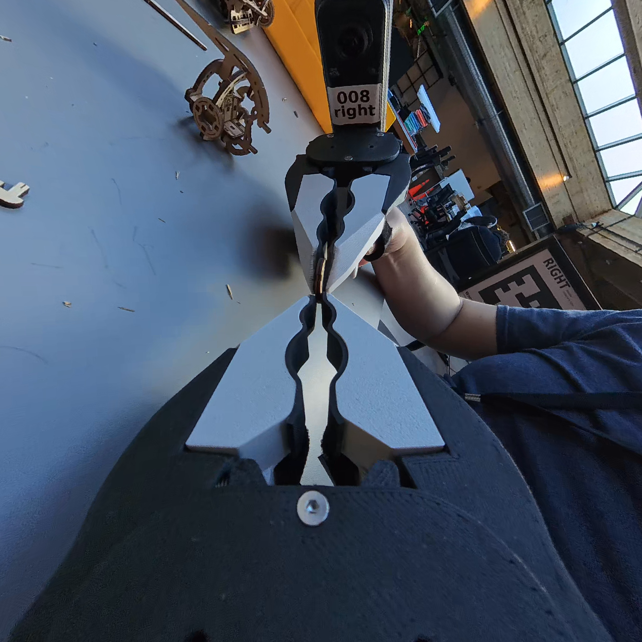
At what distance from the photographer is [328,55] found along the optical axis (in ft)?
0.576

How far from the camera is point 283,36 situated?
1.389ft

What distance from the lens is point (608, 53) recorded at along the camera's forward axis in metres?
4.376

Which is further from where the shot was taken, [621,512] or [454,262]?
[454,262]

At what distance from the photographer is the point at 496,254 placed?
8.977ft

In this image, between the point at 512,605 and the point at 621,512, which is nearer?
the point at 512,605

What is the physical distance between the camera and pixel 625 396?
0.250m

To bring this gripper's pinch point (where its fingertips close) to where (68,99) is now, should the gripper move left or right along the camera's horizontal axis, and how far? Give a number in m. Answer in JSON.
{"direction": "left", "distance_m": 0.119}

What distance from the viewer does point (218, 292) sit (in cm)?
15.2

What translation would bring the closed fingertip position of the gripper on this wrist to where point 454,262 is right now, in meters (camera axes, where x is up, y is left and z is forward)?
(0.627, -1.472, 2.807)

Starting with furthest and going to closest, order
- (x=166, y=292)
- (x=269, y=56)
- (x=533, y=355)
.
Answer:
(x=269, y=56)
(x=533, y=355)
(x=166, y=292)

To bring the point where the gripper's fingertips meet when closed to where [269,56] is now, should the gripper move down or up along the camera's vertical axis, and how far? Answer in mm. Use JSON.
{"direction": "up", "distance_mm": 381}

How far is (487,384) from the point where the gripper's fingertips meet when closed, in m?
0.274

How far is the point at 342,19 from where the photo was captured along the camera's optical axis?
0.157m

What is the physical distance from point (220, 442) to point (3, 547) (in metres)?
0.061

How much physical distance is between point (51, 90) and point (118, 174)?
4.2cm

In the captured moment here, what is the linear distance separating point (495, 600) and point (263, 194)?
0.256 metres

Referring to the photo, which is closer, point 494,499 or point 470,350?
point 494,499

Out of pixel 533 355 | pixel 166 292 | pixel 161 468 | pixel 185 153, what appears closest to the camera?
pixel 161 468

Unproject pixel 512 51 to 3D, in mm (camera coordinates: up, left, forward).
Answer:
(4984, -3544, 4978)

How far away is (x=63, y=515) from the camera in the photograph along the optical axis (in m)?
0.076

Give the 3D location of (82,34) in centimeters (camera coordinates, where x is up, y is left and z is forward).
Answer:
(15.9, 13.3, 14.9)

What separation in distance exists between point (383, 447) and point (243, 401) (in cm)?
3.9

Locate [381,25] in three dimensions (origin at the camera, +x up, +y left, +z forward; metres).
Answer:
(0.174, -0.035, 0.159)

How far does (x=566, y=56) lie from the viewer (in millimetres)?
4835

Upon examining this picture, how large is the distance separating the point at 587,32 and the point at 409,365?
7.820 metres
